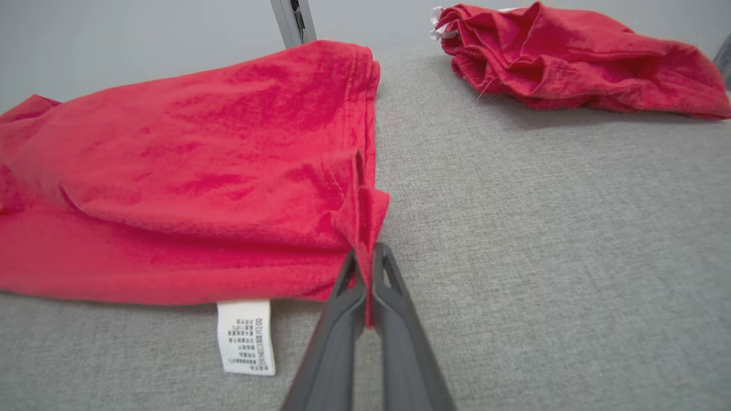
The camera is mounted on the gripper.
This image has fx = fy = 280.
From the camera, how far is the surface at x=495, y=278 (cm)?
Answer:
11.9
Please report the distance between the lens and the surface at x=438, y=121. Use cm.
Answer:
19.5
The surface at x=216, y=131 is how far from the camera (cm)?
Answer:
17.6
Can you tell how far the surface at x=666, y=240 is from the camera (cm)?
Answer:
12.0
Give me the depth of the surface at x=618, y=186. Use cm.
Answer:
14.1
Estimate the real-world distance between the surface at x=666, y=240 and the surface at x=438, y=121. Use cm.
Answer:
13.4
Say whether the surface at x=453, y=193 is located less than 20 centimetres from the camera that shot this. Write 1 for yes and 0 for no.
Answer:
1
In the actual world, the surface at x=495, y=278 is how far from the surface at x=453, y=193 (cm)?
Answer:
4.9
